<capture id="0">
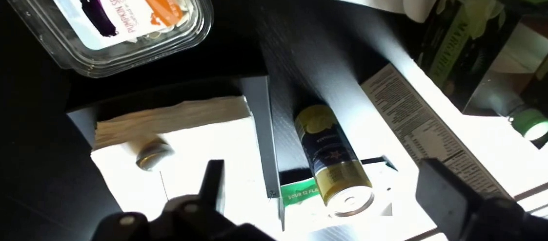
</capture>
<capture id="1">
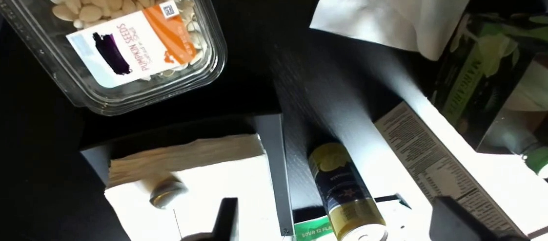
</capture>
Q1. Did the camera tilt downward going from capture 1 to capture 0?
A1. yes

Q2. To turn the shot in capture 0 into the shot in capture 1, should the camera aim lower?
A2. no

